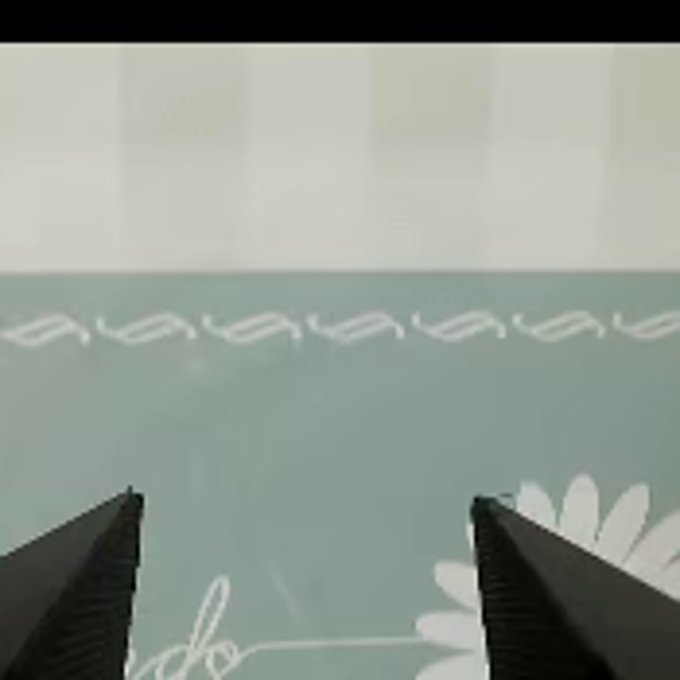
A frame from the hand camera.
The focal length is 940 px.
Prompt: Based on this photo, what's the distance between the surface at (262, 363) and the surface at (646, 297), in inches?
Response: Looks like 5 in.

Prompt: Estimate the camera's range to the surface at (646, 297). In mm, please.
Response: Roughly 320 mm.

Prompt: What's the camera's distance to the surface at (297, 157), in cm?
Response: Somewhere near 30 cm.

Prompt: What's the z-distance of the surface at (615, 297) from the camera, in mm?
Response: Its depth is about 319 mm.

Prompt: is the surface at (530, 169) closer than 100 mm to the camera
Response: no

